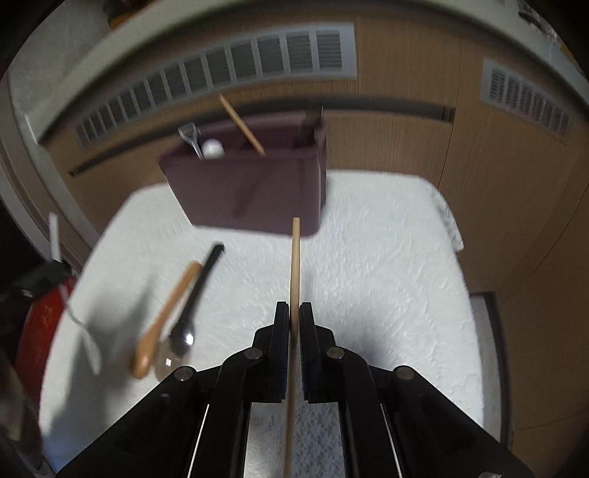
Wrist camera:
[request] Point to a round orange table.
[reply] round orange table not visible
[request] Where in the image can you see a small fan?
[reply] not in this picture
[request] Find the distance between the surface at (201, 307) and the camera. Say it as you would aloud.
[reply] twenty-one centimetres
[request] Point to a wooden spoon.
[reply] (159, 322)
